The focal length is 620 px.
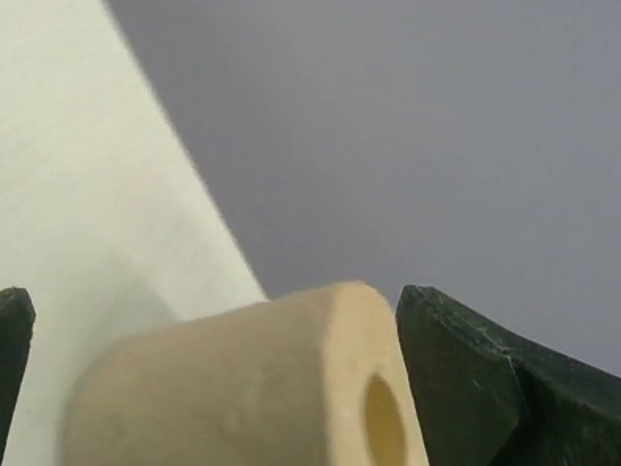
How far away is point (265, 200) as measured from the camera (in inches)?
18.61

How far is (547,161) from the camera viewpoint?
0.418 meters

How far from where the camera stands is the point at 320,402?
17.9cm

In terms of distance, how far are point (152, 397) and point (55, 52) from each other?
170 mm

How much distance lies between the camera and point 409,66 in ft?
1.272

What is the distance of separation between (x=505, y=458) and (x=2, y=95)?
22.7cm

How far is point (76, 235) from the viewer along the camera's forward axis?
257 millimetres

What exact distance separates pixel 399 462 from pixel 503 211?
265mm

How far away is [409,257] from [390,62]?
161mm

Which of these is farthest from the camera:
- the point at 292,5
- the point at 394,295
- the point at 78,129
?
the point at 394,295

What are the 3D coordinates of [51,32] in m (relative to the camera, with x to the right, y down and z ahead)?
(-0.120, -0.093, 0.273)

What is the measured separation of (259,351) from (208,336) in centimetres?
2.3

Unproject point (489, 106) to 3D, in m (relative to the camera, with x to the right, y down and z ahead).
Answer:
(0.110, -0.079, 0.398)

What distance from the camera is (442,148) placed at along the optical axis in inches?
16.59

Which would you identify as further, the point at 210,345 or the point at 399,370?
the point at 399,370

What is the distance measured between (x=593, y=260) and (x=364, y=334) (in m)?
0.305

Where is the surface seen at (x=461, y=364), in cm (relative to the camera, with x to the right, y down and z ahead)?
(2.6, 2.3, 11.3)

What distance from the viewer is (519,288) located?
487mm

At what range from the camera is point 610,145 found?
0.405 m

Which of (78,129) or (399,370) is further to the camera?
(78,129)

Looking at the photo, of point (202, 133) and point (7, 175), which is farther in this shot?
point (202, 133)

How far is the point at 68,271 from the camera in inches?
9.77

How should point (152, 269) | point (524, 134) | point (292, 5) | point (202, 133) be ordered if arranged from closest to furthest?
point (152, 269) < point (292, 5) < point (524, 134) < point (202, 133)
